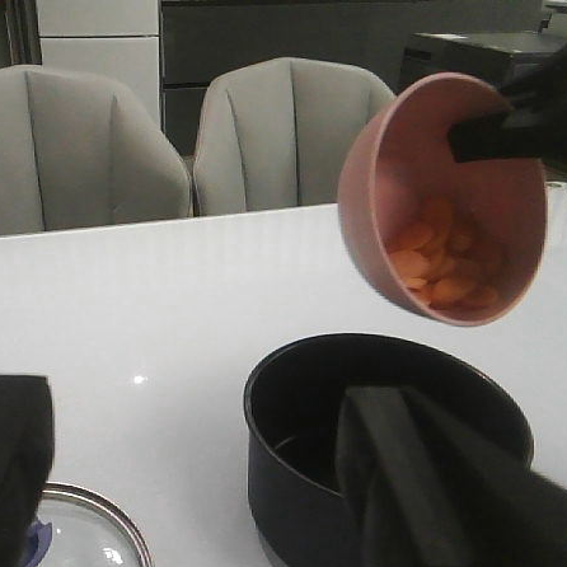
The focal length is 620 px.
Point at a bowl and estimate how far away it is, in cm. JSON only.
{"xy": [398, 170], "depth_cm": 36.4}
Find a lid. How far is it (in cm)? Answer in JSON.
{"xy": [85, 556], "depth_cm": 40.6}
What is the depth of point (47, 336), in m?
0.65
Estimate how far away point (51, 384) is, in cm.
57.3
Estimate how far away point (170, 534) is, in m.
0.42
